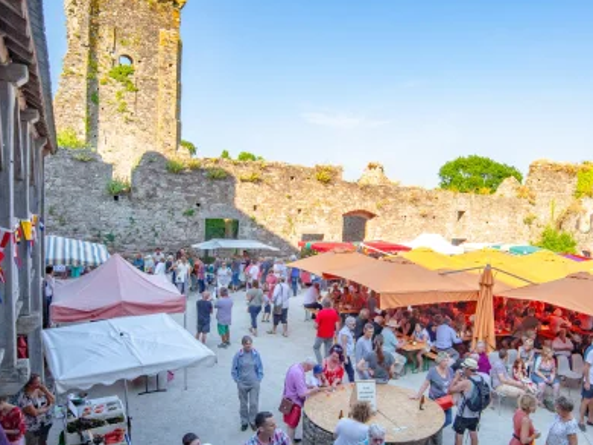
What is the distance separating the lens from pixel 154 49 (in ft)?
79.4

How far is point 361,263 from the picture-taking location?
11370mm

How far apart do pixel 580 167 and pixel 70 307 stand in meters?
25.1

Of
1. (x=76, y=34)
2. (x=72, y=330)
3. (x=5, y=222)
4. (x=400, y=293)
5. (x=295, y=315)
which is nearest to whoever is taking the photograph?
(x=5, y=222)

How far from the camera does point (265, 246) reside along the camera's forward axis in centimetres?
1813

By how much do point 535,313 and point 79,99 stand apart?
19.0m

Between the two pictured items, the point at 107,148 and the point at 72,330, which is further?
the point at 107,148

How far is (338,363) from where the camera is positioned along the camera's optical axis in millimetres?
6987

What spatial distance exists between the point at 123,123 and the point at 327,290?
13.3m

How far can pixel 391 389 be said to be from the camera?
7.01m

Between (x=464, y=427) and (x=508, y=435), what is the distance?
5.18ft

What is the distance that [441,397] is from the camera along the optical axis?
22.1 ft

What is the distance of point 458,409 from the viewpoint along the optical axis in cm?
597

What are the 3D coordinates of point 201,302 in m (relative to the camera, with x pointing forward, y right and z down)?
(10.92, -1.97, 1.73)

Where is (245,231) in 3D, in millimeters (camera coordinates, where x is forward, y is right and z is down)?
(20369, -1932, 410)

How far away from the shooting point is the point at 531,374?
806 centimetres

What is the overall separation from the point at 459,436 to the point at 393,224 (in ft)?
57.7

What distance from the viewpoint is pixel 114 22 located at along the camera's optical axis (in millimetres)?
23505

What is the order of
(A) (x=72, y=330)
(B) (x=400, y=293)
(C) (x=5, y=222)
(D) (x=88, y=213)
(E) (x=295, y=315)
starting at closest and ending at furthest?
(C) (x=5, y=222), (A) (x=72, y=330), (B) (x=400, y=293), (E) (x=295, y=315), (D) (x=88, y=213)

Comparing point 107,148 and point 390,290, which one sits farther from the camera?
point 107,148

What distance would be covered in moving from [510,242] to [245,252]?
13704 millimetres

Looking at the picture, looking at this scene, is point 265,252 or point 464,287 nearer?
point 464,287

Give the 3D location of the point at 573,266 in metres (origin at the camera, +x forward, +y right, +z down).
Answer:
(12.45, 7.16, 1.14)
